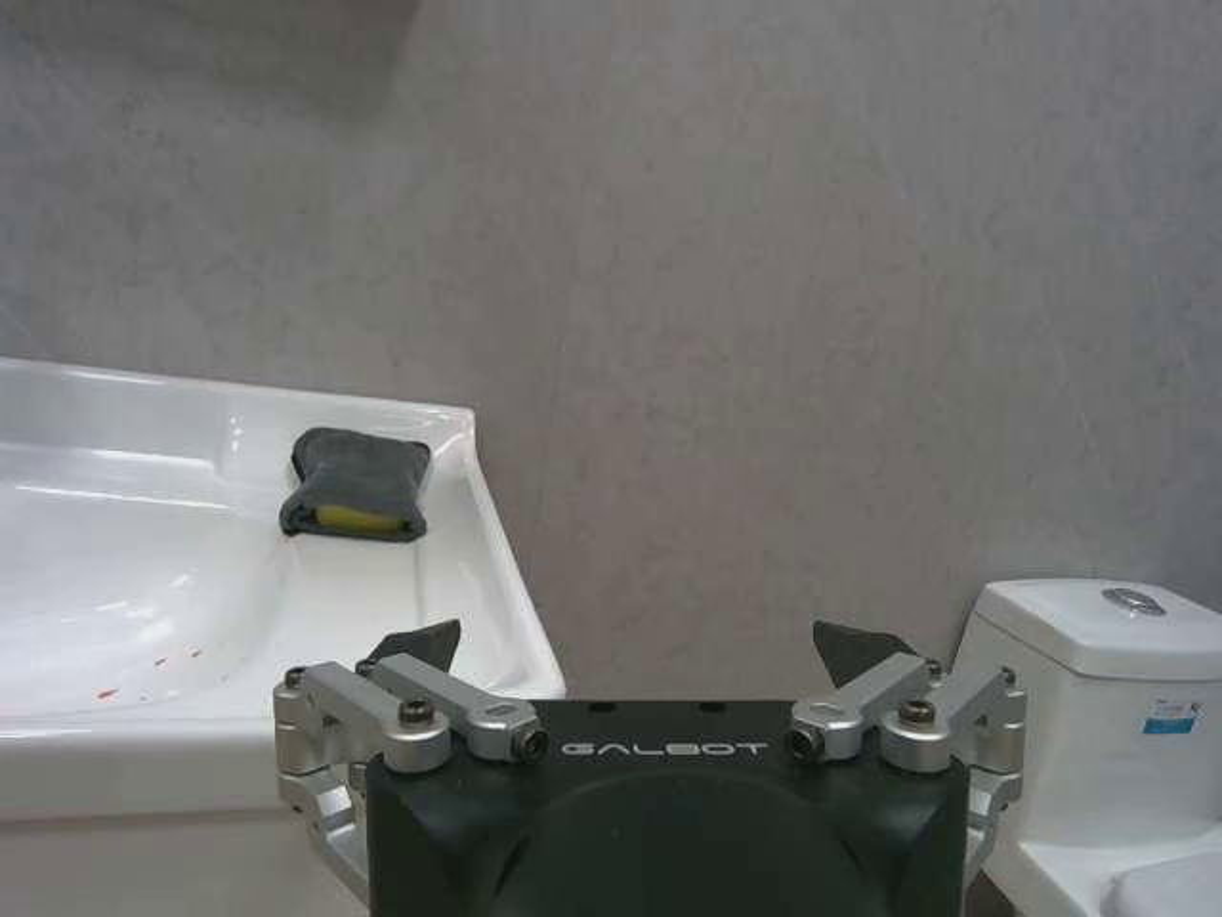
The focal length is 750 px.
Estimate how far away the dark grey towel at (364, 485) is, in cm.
55.9
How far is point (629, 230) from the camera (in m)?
0.735
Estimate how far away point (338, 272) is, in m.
0.677
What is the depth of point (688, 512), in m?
0.839
